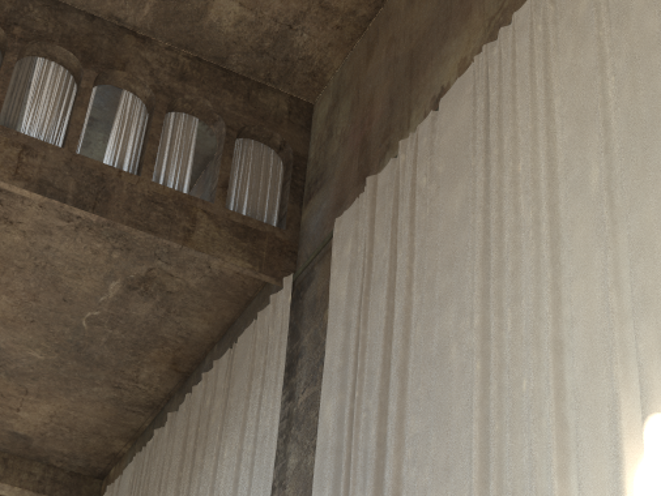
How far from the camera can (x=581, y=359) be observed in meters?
6.83

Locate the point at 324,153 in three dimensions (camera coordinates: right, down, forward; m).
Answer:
(-0.08, -1.07, 13.35)

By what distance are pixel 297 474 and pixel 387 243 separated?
237 cm

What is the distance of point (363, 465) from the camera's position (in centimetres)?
908

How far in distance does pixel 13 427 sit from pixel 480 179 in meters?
10.6

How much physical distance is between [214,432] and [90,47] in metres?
4.62

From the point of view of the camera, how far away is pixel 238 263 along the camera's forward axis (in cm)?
1252

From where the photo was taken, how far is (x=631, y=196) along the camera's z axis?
6.98m

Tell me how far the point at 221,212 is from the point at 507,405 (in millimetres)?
5969

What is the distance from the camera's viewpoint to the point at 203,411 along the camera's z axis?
1365 centimetres

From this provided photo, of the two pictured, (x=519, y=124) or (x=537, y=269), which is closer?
(x=537, y=269)

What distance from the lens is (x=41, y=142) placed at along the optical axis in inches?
478

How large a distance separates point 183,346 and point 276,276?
2791 mm

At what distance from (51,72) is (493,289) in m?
7.04

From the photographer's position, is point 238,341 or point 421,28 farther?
point 238,341

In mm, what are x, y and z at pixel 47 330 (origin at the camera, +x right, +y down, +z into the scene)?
(-3723, 1081, 14854)

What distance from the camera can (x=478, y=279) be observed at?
8.31 metres

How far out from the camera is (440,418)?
321 inches

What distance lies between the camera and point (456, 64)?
10.7 metres

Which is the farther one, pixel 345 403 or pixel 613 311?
pixel 345 403

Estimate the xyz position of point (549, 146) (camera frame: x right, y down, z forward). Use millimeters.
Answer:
(1485, -678, 8158)

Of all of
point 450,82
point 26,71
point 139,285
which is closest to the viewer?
point 450,82

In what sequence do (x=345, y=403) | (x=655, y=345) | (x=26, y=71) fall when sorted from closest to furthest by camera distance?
(x=655, y=345) → (x=345, y=403) → (x=26, y=71)
